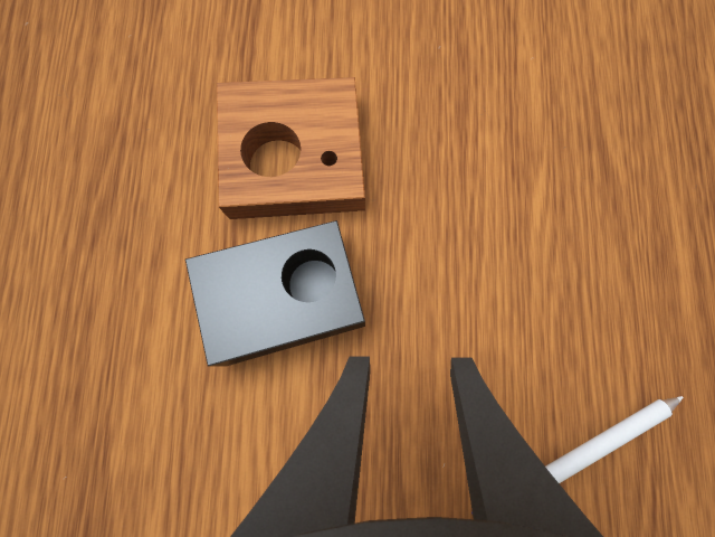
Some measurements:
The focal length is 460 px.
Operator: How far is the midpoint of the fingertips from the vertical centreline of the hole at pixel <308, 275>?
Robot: approx. 2.0 in
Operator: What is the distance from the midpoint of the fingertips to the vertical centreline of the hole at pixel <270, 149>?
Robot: approx. 4.2 in
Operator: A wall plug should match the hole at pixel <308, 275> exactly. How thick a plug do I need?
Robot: approx. 0.8 in
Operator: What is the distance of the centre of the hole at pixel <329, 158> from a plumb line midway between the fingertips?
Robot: approx. 3.7 in
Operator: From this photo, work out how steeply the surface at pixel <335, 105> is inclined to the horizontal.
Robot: approx. 0 degrees
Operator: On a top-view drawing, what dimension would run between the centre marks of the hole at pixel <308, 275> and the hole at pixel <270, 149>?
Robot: approx. 2.3 in
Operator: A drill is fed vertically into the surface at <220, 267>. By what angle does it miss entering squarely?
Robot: approx. 0 degrees
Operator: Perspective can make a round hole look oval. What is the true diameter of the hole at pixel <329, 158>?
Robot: approx. 0.3 in
